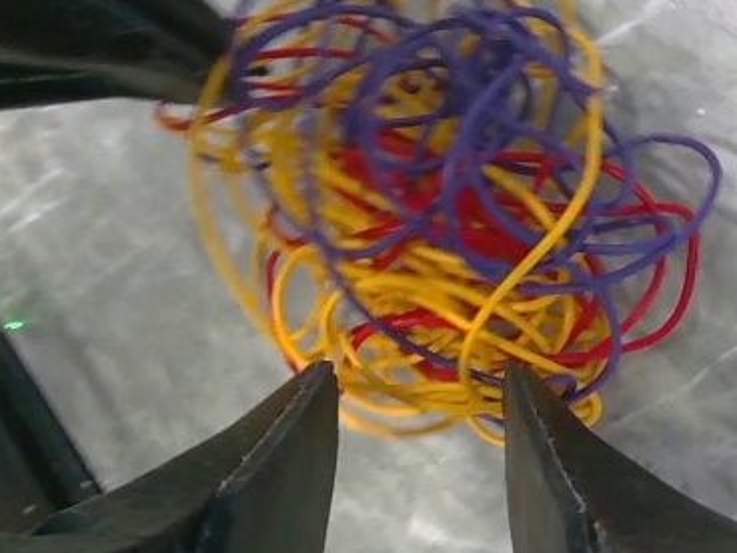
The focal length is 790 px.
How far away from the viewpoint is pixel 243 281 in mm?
231

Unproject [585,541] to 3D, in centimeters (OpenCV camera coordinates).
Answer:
(1.9, 2.3, 6.8)

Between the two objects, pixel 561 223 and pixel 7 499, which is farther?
pixel 7 499

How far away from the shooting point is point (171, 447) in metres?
0.252

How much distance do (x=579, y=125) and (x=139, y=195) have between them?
5.77 inches

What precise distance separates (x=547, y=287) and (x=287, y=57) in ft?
0.273

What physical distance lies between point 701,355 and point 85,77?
142 mm

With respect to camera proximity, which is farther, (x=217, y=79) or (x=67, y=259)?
(x=67, y=259)

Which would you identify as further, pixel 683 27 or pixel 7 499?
pixel 7 499

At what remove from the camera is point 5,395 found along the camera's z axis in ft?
0.964

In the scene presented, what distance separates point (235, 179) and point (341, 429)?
7.7 cm

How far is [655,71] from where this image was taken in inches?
6.43

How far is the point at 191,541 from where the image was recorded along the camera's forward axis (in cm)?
7.2

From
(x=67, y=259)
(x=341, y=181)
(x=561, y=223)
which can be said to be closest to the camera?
(x=561, y=223)

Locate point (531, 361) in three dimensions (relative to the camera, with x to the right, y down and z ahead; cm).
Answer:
(3.3, 1.7, 15.5)

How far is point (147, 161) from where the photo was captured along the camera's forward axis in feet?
0.824

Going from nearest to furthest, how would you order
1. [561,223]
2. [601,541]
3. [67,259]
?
1. [601,541]
2. [561,223]
3. [67,259]

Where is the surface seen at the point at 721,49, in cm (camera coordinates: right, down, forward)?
(7.3, -4.7, 15.5)

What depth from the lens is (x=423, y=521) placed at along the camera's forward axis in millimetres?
202

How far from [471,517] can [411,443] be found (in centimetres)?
2.4

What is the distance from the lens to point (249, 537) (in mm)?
87

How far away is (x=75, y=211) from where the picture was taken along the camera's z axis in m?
0.272

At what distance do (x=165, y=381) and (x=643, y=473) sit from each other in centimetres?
18.8
